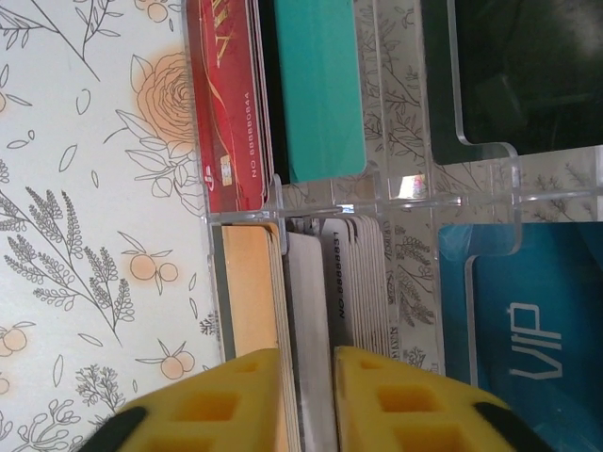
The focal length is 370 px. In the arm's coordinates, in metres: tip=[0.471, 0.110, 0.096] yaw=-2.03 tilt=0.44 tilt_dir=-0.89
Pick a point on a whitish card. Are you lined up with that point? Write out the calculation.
Whitish card: pixel (310, 293)
Where the gripper would land: (298, 346)
Offset right in the image ~ 0.003 m
Offset up in the image ~ 0.016 m
Image right, in the arm's axes = (cos(yaw), sin(yaw)) = (cos(-2.03), sin(-2.03)) = (-0.443, -0.896)
Image up, in the arm's axes = (-sin(yaw), cos(yaw)) = (0.896, -0.443)
Move = offset right * image right + offset up * image up = 0.003 * (-0.443, -0.896) + 0.016 * (0.896, -0.443) = (0.013, -0.010) m
Goal = tip + move = (0.471, 0.110) + (0.013, -0.010) = (0.484, 0.100) m
Distance to move = sqrt(0.013**2 + (-0.010)**2) = 0.016 m
Lined up (within 0.02 m)? 0.016 < 0.02, so yes
